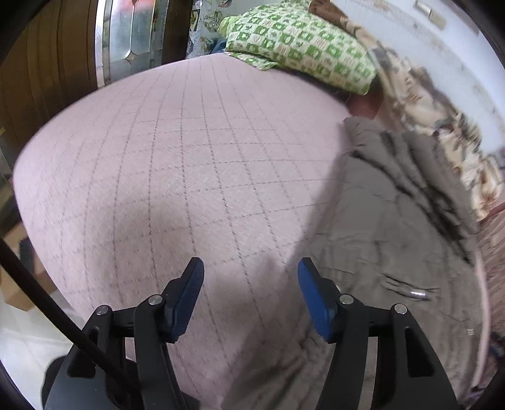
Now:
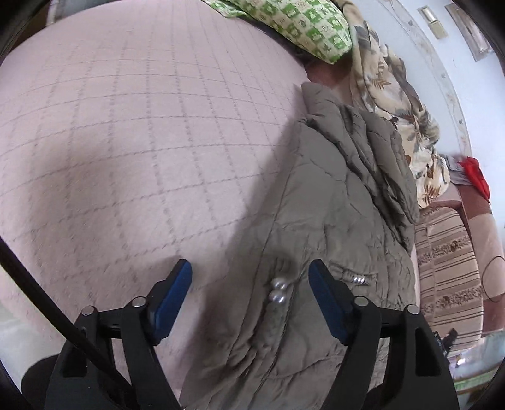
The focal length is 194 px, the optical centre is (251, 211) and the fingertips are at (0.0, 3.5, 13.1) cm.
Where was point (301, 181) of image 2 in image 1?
[349, 203]
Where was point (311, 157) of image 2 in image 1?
[357, 183]
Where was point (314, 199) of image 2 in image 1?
[363, 218]
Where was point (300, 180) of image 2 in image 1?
[348, 202]
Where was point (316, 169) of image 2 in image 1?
[363, 192]
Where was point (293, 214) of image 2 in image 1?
[343, 231]
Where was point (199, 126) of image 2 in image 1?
[257, 168]
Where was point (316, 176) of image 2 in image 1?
[364, 198]
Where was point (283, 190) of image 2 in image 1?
[333, 212]
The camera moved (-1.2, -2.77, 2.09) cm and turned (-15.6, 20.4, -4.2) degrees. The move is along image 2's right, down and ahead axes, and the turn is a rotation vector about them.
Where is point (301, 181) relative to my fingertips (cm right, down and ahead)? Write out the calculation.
In image 1: (349, 203)
Lens distortion: small
Corrected for the turn = (349, 203) rotated by (15.6, -20.4, 4.2) degrees = (277, 156)
Parallax in y = 156 - 181 = -25 px
Pixels from centre = 156 - 211 = -55 px
Depth = (focal length · move down - pixels from centre · move ahead) / parallax = (194 · (-2.77) - (-55) · 2.09) / (-25) = (-537.38 - (-114.95)) / (-25) = -422.43 / (-25) = 16.9 cm
Right of the camera = (x - centre x) · depth / focal length = (301 - 251) · 16.9 / 194 = 4.4 cm
Down from the camera = (y - centre y) · depth / focal length = (181 - 211) · 16.9 / 194 = -2.6 cm
From the fingertips = (right, down, depth) - fingertips = (4.4, -2.6, 16.9) - (0.0, 3.5, 13.1) = (4.4, -6.1, 3.8) cm
Would the fingertips close on that exact spot? no
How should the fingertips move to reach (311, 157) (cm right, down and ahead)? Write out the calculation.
In image 1: (357, 183)
Lens distortion: too large to triangulate
Depth by eye ≈ 20.6 cm
Right of the camera ≈ 6.7 cm
Down from the camera ≈ -6.1 cm
From the fingertips = (right, down, depth) - fingertips = (6.7, -6.1, 20.6) - (0.0, 3.5, 13.1) = (6.7, -9.6, 7.5) cm
Would the fingertips close on that exact spot? no
